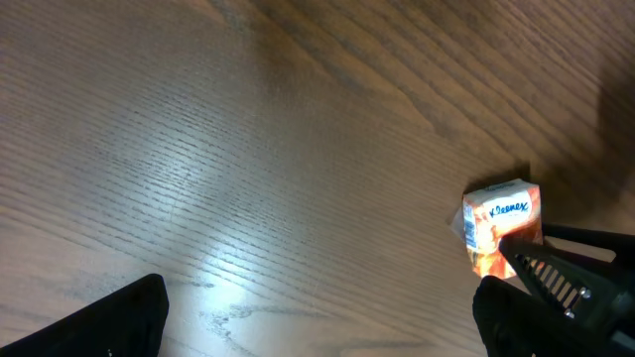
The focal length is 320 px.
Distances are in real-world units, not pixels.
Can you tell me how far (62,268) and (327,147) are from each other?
0.213m

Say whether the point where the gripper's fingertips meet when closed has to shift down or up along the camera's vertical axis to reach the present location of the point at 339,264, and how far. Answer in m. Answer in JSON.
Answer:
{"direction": "down", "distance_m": 0.037}

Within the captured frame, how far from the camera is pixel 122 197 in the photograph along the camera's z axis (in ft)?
0.729

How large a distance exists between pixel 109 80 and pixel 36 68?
0.039 metres

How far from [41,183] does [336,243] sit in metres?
0.210

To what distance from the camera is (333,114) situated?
22.5 centimetres

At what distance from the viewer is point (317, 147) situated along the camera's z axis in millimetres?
231

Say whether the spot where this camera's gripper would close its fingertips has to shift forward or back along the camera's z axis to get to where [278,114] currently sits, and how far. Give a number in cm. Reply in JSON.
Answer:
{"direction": "forward", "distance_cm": 12.4}

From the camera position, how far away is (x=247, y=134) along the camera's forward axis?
0.220 meters

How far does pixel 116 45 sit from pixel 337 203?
0.178 metres

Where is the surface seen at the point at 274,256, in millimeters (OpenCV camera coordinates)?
(-36, 61, 257)

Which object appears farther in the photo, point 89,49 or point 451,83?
point 451,83

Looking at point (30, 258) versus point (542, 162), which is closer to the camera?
point (30, 258)

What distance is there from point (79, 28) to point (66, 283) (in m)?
0.180

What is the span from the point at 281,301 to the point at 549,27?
0.293 metres

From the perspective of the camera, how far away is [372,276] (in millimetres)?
279

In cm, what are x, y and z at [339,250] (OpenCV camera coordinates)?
(1.6, 5.8, 26.4)

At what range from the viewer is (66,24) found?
0.183 meters

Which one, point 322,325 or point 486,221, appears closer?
point 486,221

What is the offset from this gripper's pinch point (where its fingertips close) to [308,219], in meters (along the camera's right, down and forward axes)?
(-0.008, -0.003, 0.155)

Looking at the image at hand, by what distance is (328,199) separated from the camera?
247 mm

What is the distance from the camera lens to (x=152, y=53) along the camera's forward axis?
7.66 inches

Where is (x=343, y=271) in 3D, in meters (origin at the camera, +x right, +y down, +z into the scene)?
(0.020, 0.078, 0.272)

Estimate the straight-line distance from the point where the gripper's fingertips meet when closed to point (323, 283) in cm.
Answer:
18.6

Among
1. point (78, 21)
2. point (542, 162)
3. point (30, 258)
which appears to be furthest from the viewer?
point (542, 162)

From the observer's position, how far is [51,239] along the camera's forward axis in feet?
0.735

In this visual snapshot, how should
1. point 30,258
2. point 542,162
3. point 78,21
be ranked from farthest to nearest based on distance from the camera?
1. point 542,162
2. point 30,258
3. point 78,21
